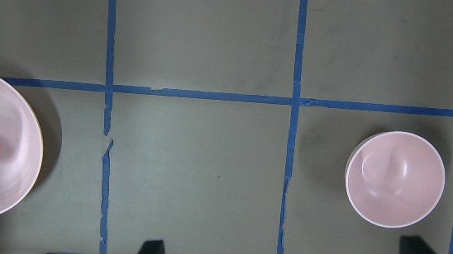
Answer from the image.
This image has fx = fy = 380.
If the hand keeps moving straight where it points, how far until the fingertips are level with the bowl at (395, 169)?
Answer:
Approximately 13.7 inches
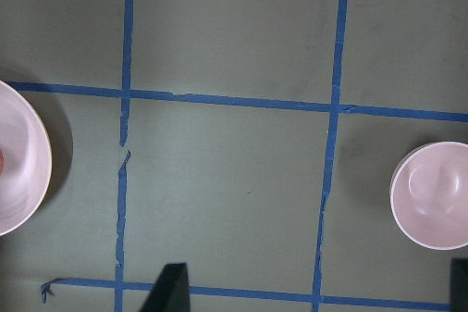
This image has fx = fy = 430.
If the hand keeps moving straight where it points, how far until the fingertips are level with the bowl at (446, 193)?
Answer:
Approximately 13.7 inches
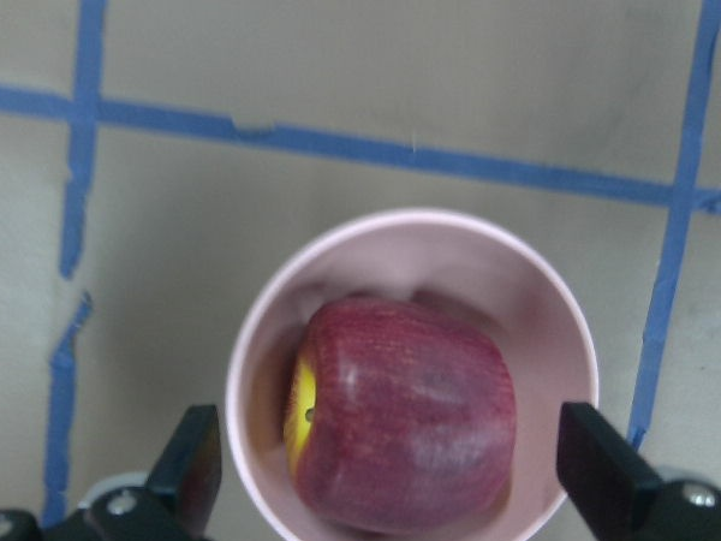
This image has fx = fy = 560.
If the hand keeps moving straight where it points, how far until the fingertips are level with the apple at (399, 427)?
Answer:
Approximately 0.2 inches
